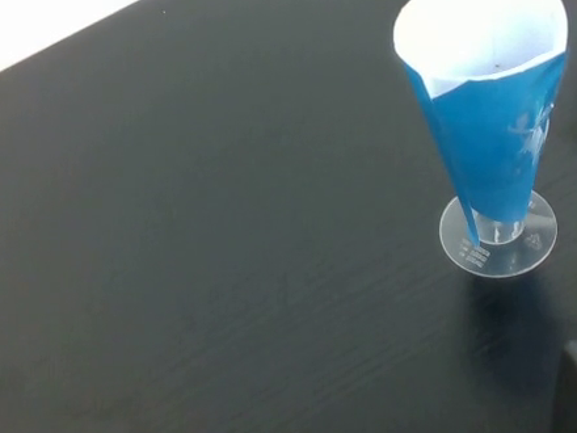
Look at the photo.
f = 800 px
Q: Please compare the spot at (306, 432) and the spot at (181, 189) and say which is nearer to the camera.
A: the spot at (306, 432)
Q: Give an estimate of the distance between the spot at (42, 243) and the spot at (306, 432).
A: 0.193 m
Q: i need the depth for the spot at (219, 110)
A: 0.474 m
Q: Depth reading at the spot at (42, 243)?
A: 0.443 m
